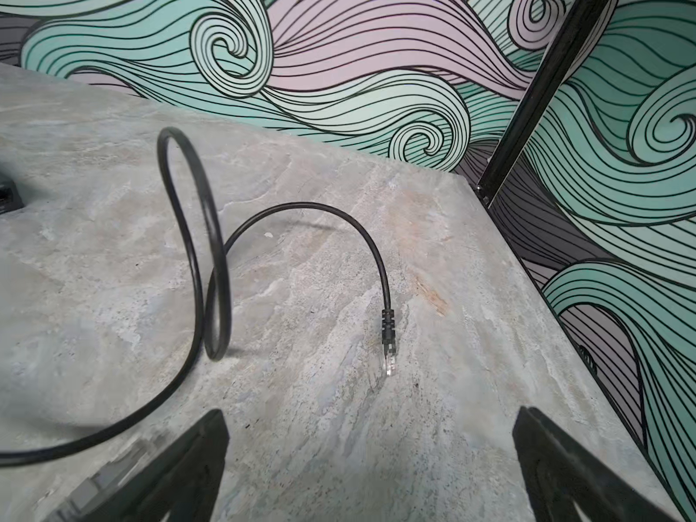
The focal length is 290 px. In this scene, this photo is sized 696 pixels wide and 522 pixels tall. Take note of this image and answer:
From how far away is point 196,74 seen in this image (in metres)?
0.464

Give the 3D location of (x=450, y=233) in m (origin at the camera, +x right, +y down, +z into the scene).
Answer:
(0.138, -0.034, 0.384)

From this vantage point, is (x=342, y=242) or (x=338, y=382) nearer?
(x=338, y=382)

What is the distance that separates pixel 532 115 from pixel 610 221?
23.1 cm

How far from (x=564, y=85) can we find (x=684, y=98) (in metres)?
0.180

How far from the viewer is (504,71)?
1.496ft

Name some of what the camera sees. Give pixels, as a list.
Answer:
- clear plug (388, 357)

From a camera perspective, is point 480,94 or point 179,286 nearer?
point 179,286

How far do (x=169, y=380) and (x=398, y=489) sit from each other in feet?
0.494

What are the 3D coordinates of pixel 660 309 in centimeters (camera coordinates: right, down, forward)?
(31.7, 4.7, 27.3)

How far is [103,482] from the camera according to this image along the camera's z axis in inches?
6.00

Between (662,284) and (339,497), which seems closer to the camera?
(339,497)

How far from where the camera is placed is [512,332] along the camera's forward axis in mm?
281

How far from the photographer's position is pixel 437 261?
0.335 metres

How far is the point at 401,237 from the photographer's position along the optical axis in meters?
0.354

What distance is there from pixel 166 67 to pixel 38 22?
0.152m

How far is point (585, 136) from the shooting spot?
0.383 m

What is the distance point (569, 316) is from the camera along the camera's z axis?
37.0 centimetres
